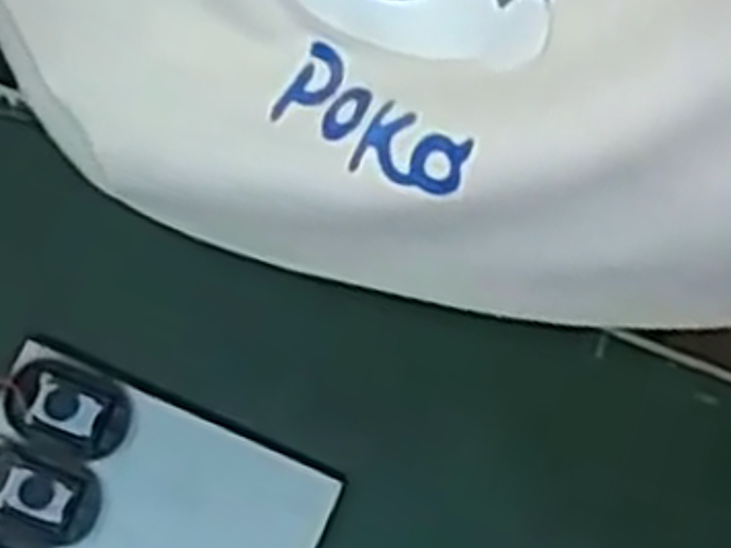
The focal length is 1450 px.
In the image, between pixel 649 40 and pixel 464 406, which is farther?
pixel 464 406

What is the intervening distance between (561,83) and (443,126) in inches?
0.96

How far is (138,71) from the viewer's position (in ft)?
0.943

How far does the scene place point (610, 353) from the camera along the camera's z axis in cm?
34.2

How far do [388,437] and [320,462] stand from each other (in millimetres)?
17

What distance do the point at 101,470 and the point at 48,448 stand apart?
0.043ft

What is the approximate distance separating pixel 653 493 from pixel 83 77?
0.527 ft

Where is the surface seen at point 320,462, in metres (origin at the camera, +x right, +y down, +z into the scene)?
(-0.010, 0.043, 0.332)

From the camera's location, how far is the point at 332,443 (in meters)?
0.333

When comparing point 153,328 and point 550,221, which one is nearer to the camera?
point 550,221

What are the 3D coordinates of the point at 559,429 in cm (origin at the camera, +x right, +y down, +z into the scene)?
(4.5, 3.6, 34.0)

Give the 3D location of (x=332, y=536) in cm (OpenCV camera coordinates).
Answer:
(-0.7, 5.9, 32.7)

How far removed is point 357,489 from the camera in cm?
33.1

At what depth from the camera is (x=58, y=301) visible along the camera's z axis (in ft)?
1.109

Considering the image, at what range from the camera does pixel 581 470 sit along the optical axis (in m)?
0.339

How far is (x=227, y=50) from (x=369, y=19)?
1.24 inches

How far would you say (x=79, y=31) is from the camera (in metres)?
0.289

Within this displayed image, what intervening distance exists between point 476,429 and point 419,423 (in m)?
0.014

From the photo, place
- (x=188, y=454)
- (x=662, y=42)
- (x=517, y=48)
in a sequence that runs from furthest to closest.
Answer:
(x=188, y=454), (x=517, y=48), (x=662, y=42)

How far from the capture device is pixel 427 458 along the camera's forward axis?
33.5cm

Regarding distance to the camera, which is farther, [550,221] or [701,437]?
[701,437]

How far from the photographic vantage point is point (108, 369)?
32.8 centimetres

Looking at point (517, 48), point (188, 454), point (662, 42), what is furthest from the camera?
point (188, 454)
